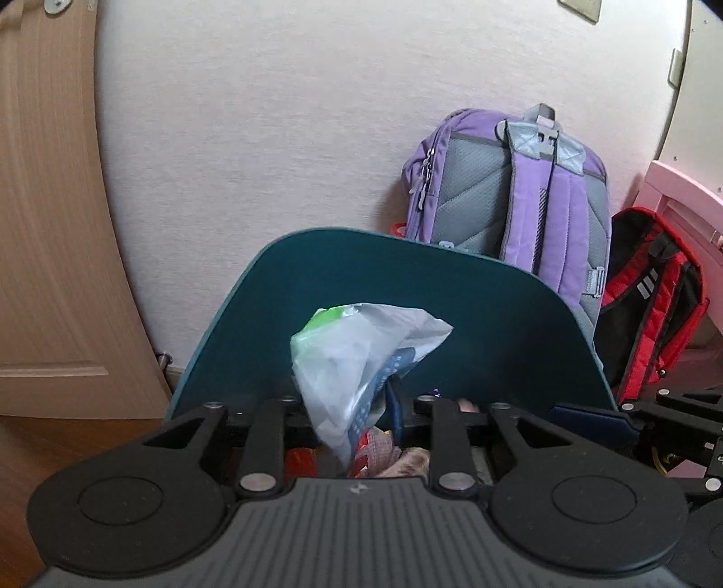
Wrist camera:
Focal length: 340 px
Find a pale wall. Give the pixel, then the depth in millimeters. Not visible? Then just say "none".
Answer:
<279, 117>, 415 mm
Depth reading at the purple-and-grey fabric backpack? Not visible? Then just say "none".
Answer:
approximately 343 mm
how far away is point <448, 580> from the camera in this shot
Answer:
approximately 35 mm
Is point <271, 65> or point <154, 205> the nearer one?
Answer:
point <271, 65>
